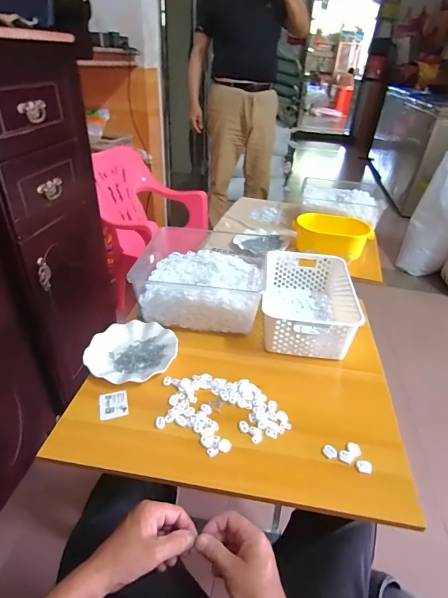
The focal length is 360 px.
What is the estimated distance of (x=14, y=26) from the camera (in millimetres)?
704

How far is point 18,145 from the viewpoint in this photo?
766 mm

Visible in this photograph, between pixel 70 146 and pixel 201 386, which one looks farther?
pixel 70 146

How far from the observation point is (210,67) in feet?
6.035

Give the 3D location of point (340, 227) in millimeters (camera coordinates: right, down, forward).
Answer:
(379, -231, 1155)

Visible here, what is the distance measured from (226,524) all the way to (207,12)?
2.239 meters

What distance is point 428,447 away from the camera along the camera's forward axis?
1182 millimetres

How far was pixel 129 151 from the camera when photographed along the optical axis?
5.643ft

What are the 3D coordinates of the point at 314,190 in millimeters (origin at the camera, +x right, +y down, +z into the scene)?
(348, -417, 1372)

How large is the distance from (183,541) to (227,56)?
7.103ft

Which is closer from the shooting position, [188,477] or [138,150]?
[188,477]

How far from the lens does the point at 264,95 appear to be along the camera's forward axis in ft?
5.878

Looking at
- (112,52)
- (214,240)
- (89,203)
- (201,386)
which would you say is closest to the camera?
(201,386)

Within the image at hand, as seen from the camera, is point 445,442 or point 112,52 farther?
point 112,52

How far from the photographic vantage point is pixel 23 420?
3.246 feet

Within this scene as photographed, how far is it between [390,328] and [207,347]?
43.04 inches

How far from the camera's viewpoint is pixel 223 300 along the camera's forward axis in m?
0.772

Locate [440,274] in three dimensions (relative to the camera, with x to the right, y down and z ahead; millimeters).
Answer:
(1251, -143, 2051)

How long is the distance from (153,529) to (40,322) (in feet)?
2.212

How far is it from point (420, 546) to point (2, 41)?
152.9 cm

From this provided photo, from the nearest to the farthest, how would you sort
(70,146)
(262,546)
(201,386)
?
(262,546), (201,386), (70,146)

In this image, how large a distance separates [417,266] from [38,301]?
2.052 meters

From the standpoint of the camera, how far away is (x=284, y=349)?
768 mm
